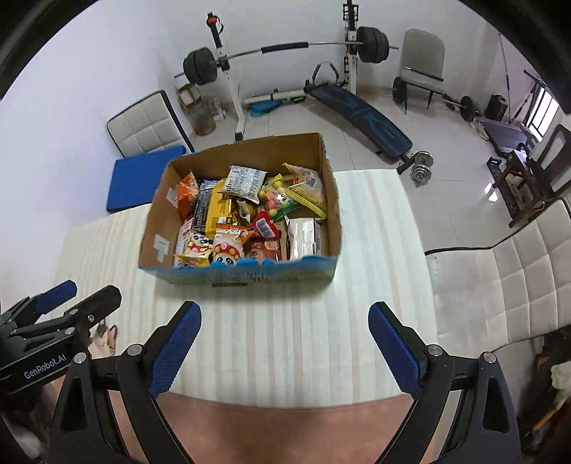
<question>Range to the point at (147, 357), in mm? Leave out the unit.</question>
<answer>65</answer>
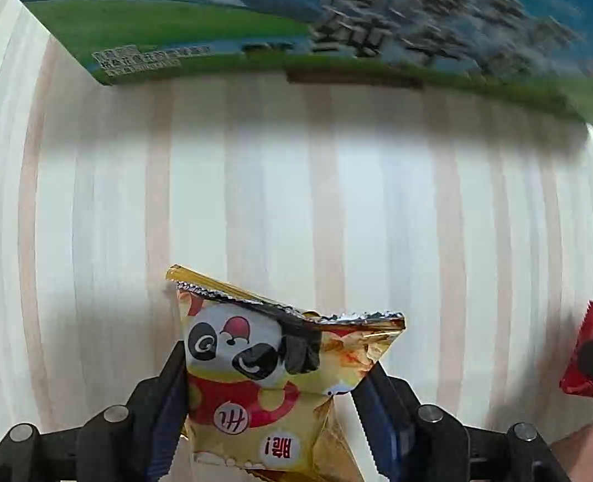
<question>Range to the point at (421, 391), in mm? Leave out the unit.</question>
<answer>148</answer>
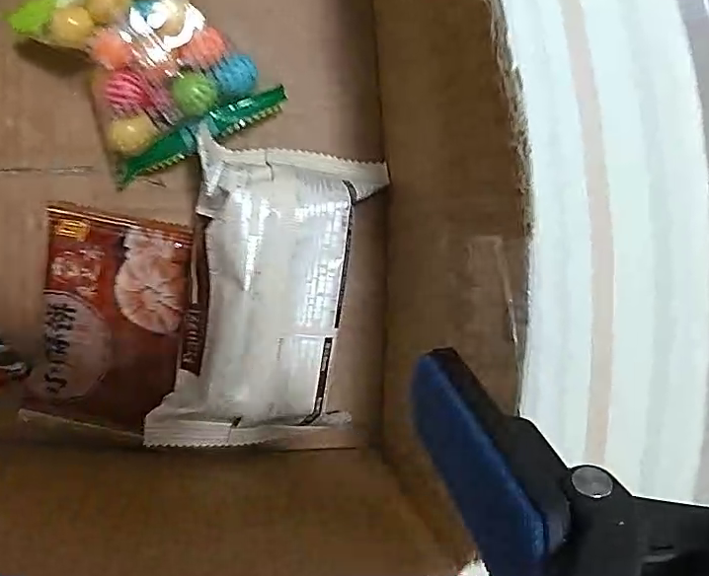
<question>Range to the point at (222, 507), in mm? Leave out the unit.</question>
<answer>183</answer>
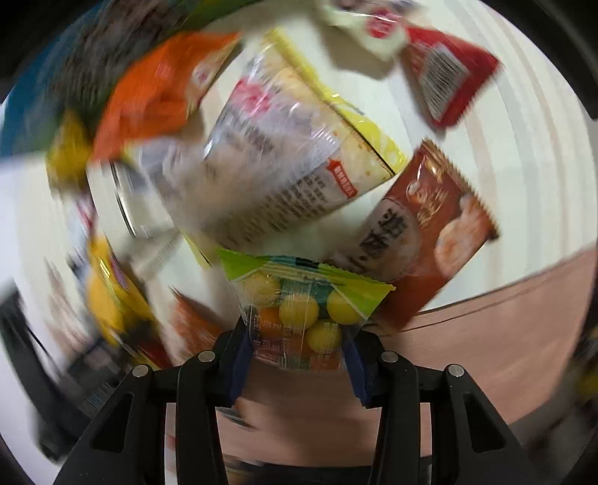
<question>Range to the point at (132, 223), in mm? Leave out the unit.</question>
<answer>133</answer>
